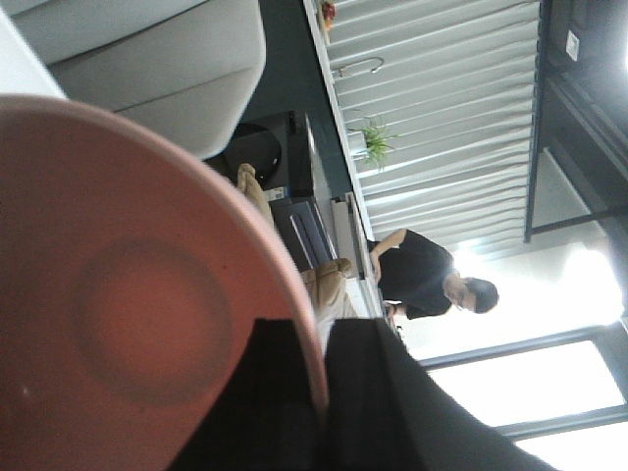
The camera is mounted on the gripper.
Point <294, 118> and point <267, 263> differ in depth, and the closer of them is point <267, 263>.
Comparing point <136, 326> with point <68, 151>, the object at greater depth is point <136, 326>.
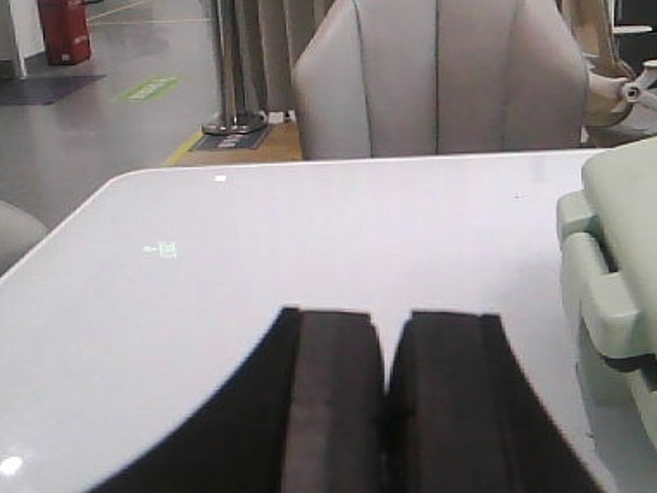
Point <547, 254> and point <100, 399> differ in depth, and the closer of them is point <100, 399>.
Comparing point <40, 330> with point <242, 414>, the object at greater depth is point <40, 330>.
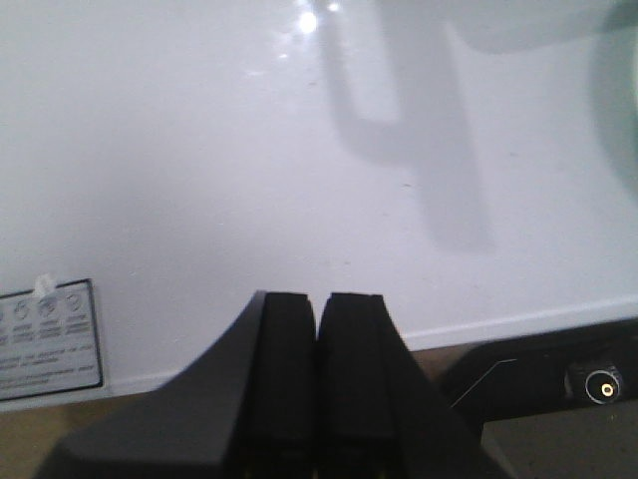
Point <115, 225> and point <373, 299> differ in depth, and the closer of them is point <373, 299>.
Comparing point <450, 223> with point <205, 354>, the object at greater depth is point <450, 223>.
